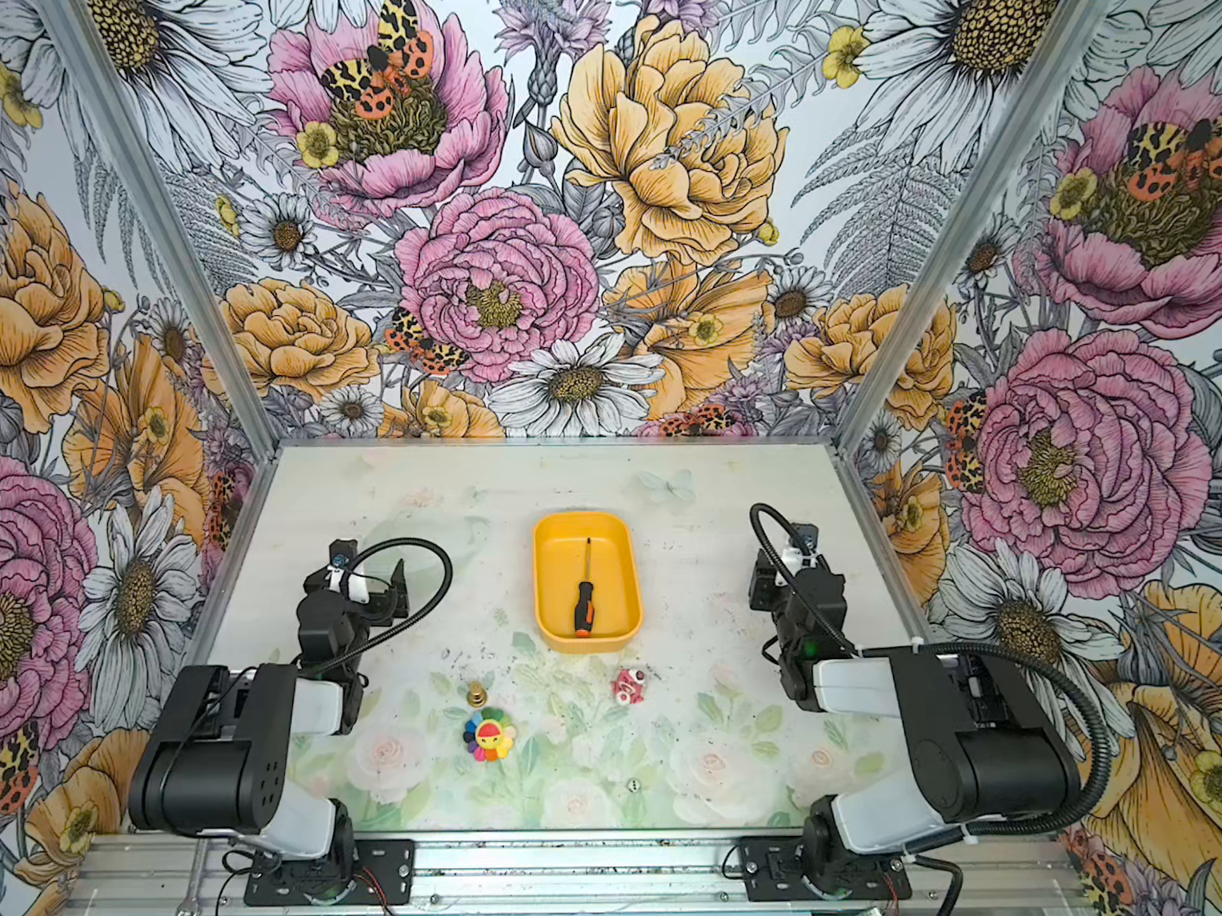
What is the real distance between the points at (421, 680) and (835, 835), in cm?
57.0
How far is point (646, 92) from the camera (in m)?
0.812
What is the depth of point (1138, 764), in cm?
68.1
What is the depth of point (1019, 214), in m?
0.836
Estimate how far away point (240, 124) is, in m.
0.830
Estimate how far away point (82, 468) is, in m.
0.763
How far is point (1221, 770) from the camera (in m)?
0.600
